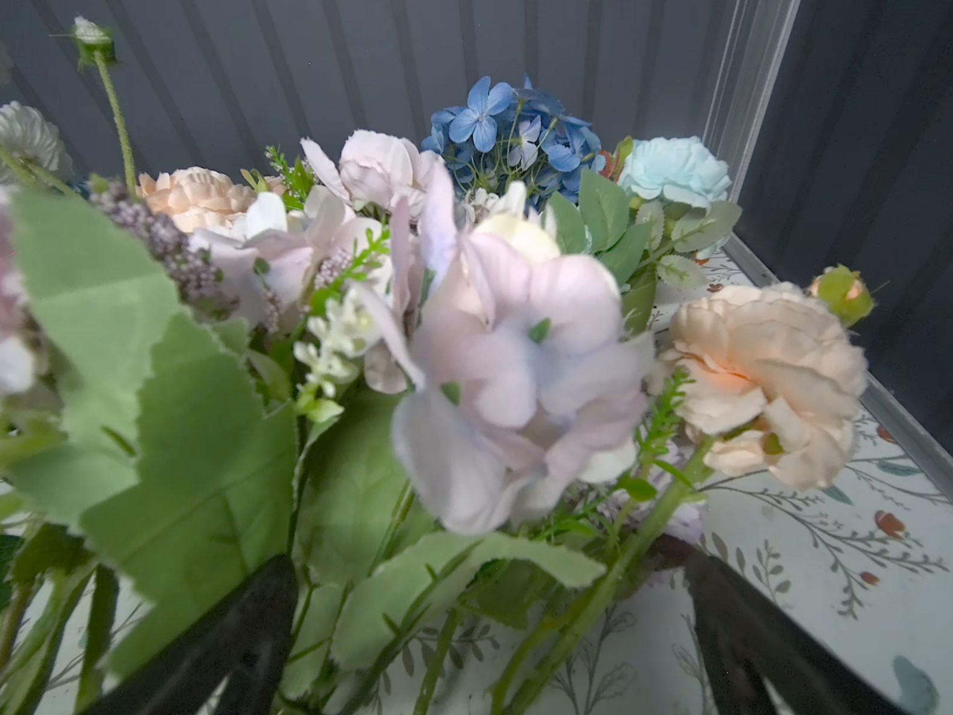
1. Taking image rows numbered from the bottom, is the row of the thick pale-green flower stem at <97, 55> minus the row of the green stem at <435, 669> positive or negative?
positive
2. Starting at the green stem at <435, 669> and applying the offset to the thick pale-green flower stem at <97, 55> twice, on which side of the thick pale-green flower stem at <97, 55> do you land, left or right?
left
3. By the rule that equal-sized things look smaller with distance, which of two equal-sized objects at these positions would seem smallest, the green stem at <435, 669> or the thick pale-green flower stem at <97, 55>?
the thick pale-green flower stem
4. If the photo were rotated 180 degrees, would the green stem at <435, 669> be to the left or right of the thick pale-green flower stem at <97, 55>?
left
